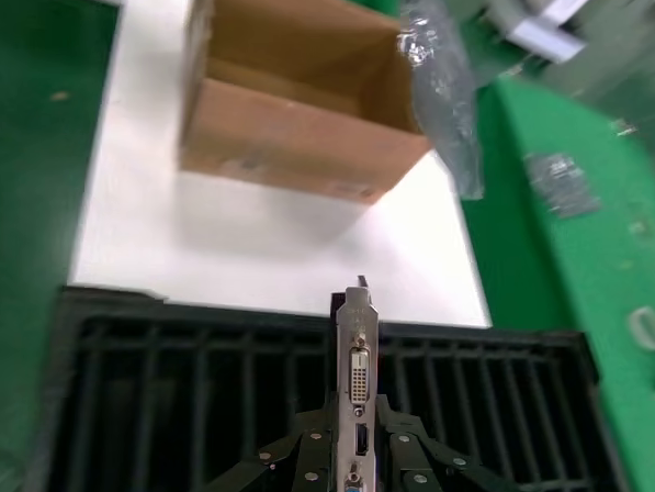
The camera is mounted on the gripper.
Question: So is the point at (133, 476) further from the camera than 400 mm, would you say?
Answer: No.

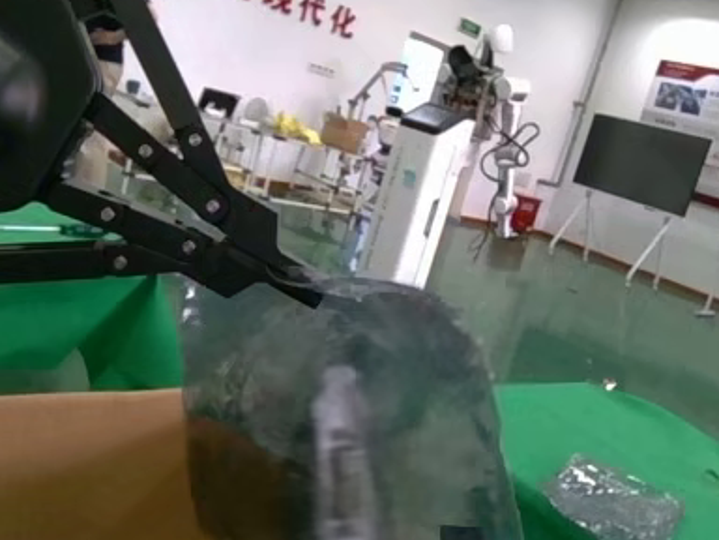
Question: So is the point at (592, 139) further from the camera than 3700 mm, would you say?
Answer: Yes.

